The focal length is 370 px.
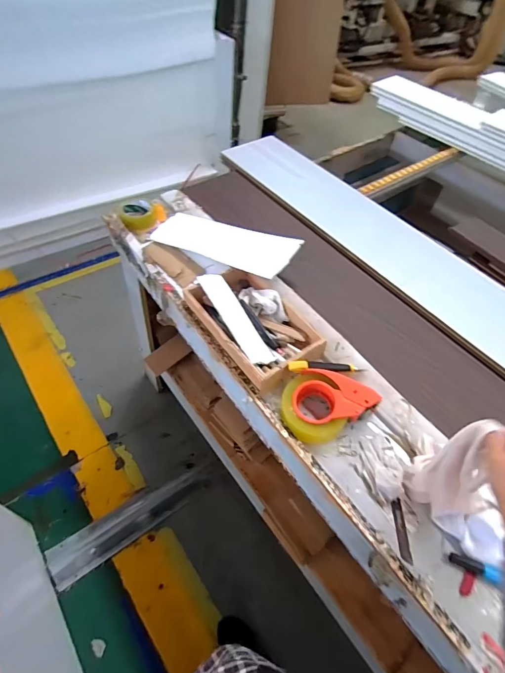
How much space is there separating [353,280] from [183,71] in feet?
6.185

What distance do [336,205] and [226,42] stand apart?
54.17 inches

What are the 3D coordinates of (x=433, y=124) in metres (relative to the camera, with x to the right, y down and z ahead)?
(0.707, -0.830, 1.460)

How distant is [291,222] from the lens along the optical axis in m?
1.014

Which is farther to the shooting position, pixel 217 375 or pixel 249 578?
pixel 249 578

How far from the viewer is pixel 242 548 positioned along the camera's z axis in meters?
1.250

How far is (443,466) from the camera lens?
0.540 metres

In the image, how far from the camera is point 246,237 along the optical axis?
949mm

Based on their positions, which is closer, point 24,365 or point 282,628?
point 282,628

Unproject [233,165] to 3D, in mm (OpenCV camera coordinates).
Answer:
(-64, -570, 1247)

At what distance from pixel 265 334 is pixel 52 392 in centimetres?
113.8

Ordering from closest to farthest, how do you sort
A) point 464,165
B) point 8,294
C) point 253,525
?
point 253,525
point 464,165
point 8,294

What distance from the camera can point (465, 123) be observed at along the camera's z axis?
1350 mm

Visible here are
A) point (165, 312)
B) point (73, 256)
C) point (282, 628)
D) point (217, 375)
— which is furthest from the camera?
point (73, 256)

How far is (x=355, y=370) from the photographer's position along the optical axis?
72.6cm

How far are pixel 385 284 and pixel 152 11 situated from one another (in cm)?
196.4

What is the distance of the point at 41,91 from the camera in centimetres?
191.7

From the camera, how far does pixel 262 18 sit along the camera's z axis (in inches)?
80.56

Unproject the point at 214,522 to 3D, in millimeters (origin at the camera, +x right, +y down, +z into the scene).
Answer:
(-132, 648, 1304)

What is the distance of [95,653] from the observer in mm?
1028

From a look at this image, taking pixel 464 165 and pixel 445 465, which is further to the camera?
pixel 464 165

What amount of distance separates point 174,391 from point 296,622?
31.79 inches

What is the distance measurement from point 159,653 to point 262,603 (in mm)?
317
